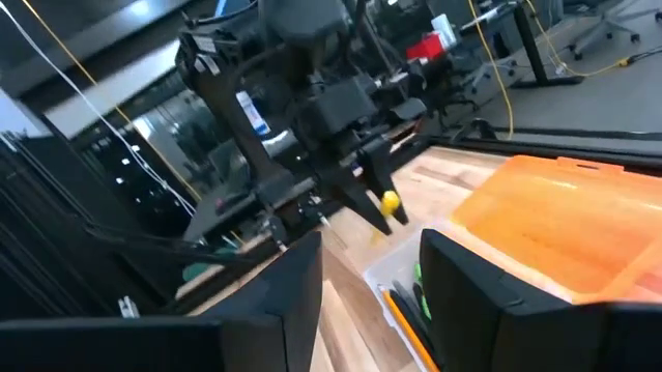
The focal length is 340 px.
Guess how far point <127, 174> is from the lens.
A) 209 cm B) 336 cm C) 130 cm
B

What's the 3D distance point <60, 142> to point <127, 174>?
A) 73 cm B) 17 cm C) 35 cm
A

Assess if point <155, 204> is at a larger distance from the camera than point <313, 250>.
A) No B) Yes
B

